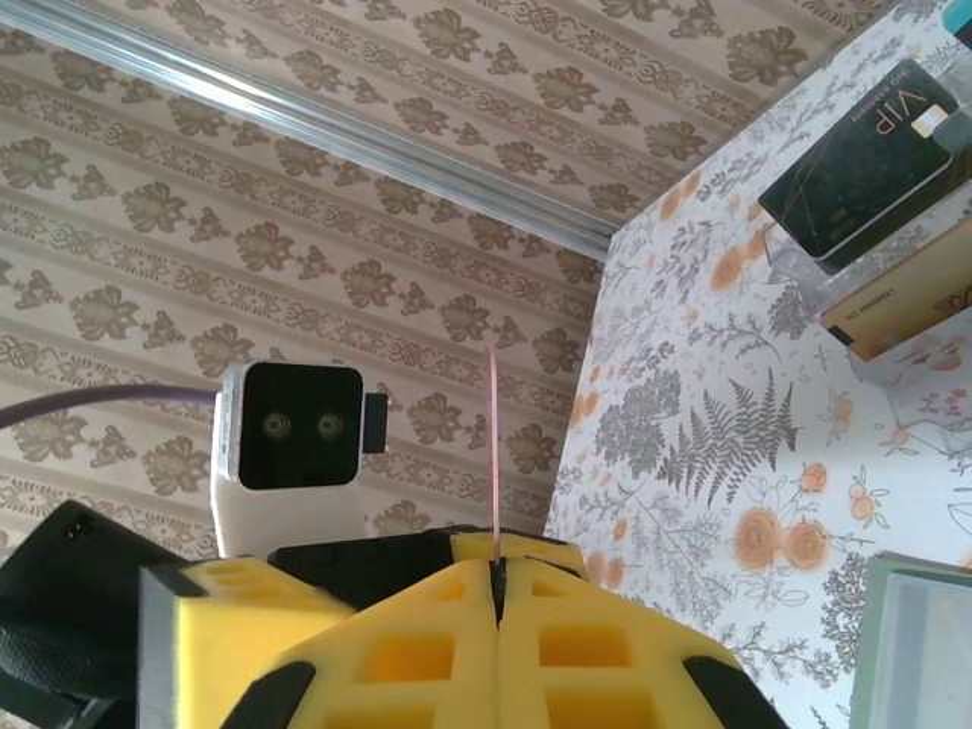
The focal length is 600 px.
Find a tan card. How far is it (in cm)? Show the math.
Position in the image: (916, 295)
Edge pixels: (893, 266), (933, 325)
Size in the image = √((933 - 893)² + (325 - 266)²) = 71 px
Actual size ≈ 3.2 cm
Depth = focal length × actual size / size in the image = 600 × 3.2 / 71 = 27.0 cm
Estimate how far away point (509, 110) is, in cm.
68.7
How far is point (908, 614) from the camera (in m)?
0.262
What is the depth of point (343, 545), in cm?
19.2
